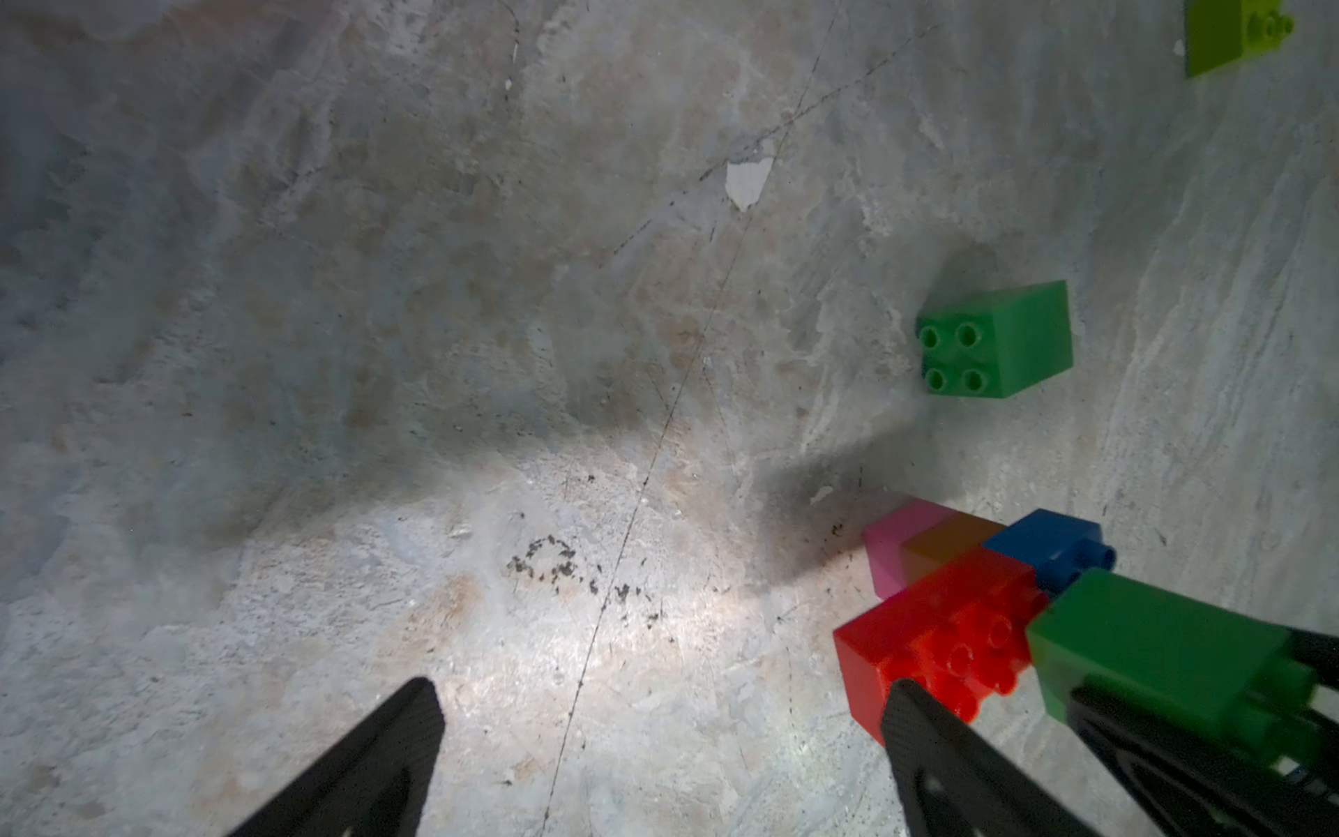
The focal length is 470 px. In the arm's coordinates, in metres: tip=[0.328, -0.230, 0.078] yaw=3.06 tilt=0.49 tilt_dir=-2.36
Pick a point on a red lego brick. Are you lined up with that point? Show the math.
Red lego brick: at (946, 637)
Where the gripper would land: (594, 562)
Gap right in the image ≈ 0.092 m
Gap up in the image ≈ -0.013 m
Image right, in the arm's axes = (cos(yaw), sin(yaw)) = (cos(3.06), sin(3.06)) = (-0.997, 0.082)
Image up, in the arm's axes = (-sin(yaw), cos(yaw)) = (-0.082, -0.997)
Move = gap right × image right + gap up × image up = 0.092 × (-0.997, 0.082) + (-0.013) × (-0.082, -0.997) = (-0.091, 0.021) m
New position = tip + move = (0.328, -0.230) + (-0.091, 0.021) = (0.237, -0.209) m
Distance to move = √((-0.091)² + 0.021²) = 0.093 m
Lined up (within 0.02 m)? 0.093 ≥ 0.02, so no
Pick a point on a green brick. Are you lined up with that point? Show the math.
Green brick: at (997, 341)
Where the gripper would land: (594, 562)
Gap right in the image ≈ 0.141 m
Gap up in the image ≈ 0.071 m
Image right, in the arm's axes = (cos(yaw), sin(yaw)) = (cos(3.06), sin(3.06)) = (-0.997, 0.082)
Image up, in the arm's axes = (-sin(yaw), cos(yaw)) = (-0.082, -0.997)
Move = gap right × image right + gap up × image up = 0.141 × (-0.997, 0.082) + 0.071 × (-0.082, -0.997) = (-0.146, -0.059) m
New position = tip + move = (0.328, -0.230) + (-0.146, -0.059) = (0.182, -0.289) m
Distance to move = √((-0.146)² + (-0.059)²) = 0.157 m
Lined up (within 0.02 m)? 0.157 ≥ 0.02, so no
